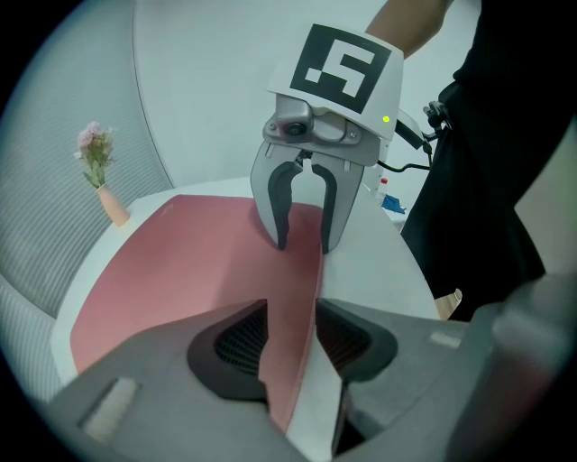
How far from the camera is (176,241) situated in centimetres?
18.9

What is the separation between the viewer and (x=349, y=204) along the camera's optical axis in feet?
0.376

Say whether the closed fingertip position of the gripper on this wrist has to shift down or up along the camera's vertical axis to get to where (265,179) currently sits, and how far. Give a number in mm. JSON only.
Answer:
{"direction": "up", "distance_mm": 103}

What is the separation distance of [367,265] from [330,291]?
58 millimetres

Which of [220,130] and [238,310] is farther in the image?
[220,130]

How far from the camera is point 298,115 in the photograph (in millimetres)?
74

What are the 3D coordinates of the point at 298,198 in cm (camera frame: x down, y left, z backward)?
(-6.2, -1.8, -26.1)

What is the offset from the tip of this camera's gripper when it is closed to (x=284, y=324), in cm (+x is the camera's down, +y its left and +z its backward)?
(3.4, 1.3, -0.3)

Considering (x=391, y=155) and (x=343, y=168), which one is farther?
(x=391, y=155)

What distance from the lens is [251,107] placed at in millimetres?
663

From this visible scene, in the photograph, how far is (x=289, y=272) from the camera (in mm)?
149

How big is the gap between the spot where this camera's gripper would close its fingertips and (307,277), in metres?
0.036

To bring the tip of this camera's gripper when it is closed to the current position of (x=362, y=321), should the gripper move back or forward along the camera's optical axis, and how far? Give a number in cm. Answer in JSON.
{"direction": "back", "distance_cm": 5.7}

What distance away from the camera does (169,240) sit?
7.51 inches

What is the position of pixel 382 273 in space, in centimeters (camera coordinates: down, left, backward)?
(5.1, -10.9, -13.8)

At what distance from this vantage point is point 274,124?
0.330ft

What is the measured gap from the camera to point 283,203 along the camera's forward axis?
15.1cm

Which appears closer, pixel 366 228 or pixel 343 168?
pixel 343 168

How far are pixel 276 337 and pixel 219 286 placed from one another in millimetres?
83

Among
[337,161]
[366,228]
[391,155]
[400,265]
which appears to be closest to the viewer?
[337,161]

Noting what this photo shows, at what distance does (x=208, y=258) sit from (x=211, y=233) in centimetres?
4.8

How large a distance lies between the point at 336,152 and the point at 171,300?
0.236 meters

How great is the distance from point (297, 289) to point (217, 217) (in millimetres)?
181

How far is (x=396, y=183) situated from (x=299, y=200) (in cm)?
92.8

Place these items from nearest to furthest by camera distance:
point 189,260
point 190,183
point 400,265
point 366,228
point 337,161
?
point 337,161 < point 400,265 < point 189,260 < point 366,228 < point 190,183

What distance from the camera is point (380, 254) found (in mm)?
156

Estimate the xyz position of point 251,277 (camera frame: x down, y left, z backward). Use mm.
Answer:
(53, 44, -147)
